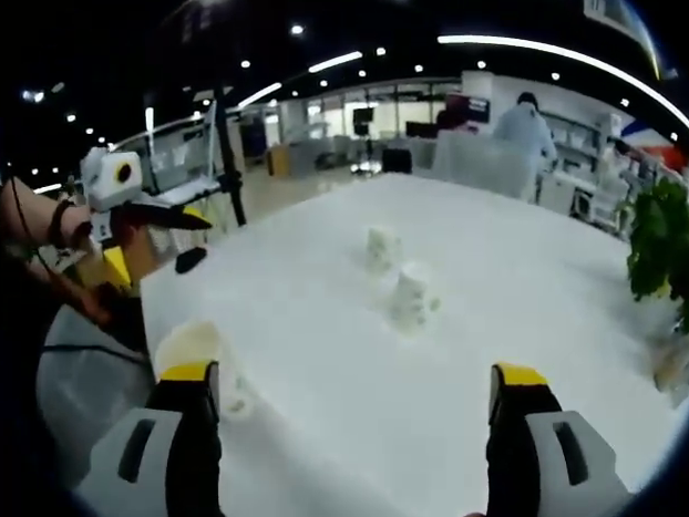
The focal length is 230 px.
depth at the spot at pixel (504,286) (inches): 13.5
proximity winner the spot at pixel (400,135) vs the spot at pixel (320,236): spot at pixel (320,236)
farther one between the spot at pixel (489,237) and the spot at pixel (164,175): spot at pixel (164,175)
